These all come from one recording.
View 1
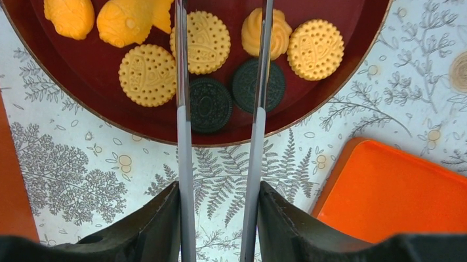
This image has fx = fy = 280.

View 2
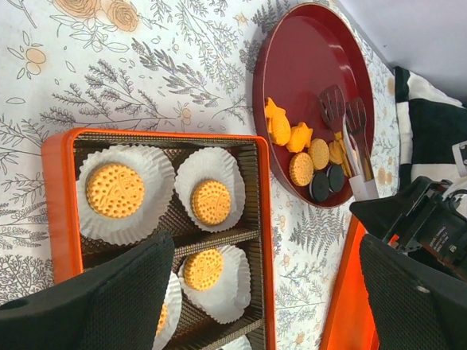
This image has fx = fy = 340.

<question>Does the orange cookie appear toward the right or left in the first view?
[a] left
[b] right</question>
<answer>b</answer>
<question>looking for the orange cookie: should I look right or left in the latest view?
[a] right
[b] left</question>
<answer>b</answer>
